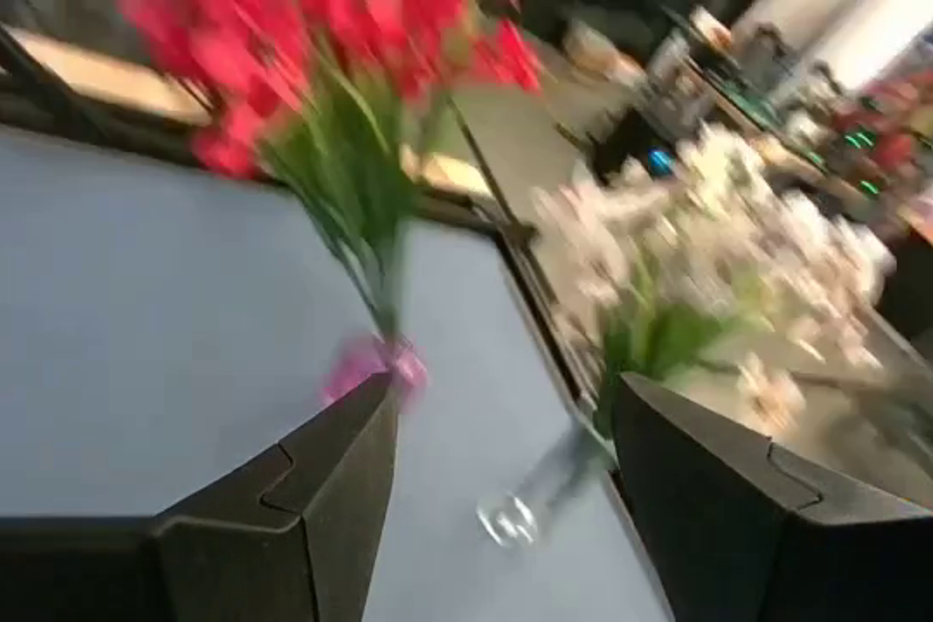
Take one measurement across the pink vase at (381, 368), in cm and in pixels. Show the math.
Real span ≈ 7.4 cm
Edge pixels: (332, 371), (424, 367)
Apparent span = √((424 − 332)² + (371 − 367)²) = 92 px
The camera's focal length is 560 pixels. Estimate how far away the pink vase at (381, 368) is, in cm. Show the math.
Depth = focal length × real span / apparent span = 560 × 7.4 / 92 = 45.0 cm
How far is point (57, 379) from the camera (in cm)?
37.9
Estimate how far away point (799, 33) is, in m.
3.480
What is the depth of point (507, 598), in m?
0.420
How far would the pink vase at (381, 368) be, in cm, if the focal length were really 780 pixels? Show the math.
Depth = focal length × real span / apparent span = 780 × 7.4 / 92 = 62.7 cm
